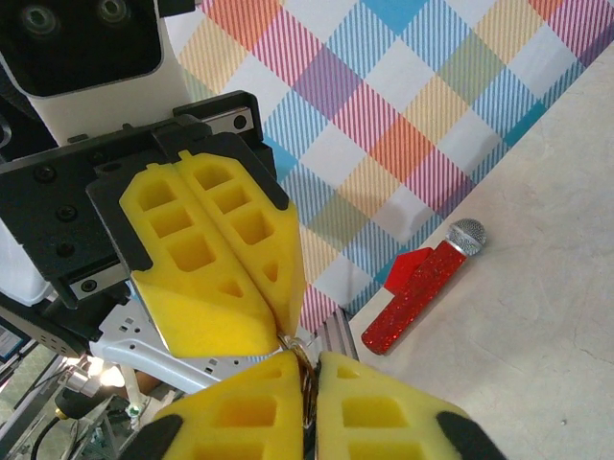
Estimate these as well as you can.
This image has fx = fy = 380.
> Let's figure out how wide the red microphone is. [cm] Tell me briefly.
I'd put it at 4.1cm.
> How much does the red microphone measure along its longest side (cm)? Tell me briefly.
It's 22.9cm long.
